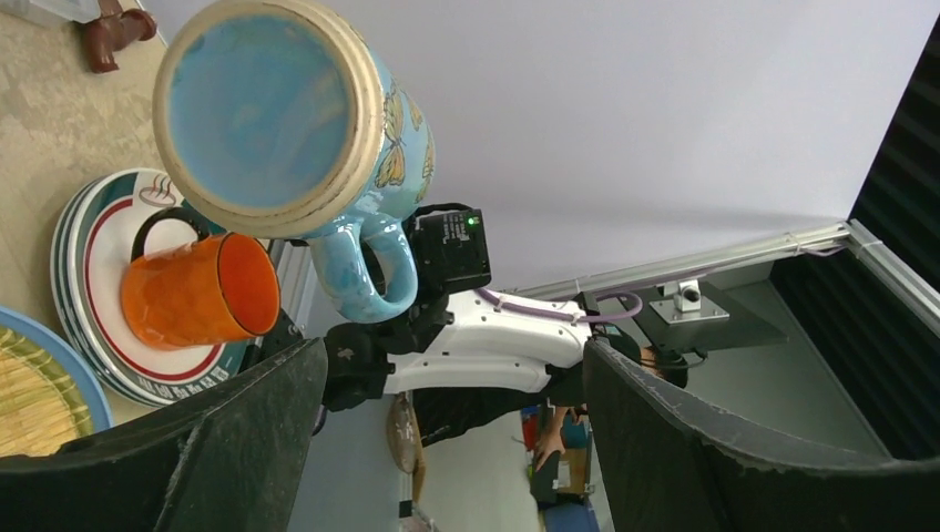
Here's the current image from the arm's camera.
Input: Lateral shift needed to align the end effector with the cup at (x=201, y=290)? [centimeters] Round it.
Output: Left 19 centimeters
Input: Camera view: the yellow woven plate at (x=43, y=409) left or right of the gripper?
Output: Left
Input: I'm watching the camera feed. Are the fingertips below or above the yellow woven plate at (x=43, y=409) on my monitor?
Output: Above
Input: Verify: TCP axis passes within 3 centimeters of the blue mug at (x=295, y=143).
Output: No
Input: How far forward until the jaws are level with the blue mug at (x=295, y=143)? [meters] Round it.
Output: 0.06 meters
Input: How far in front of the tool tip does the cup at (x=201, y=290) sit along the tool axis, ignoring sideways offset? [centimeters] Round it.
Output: 14 centimeters
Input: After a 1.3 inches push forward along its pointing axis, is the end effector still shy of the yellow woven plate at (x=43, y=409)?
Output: Yes
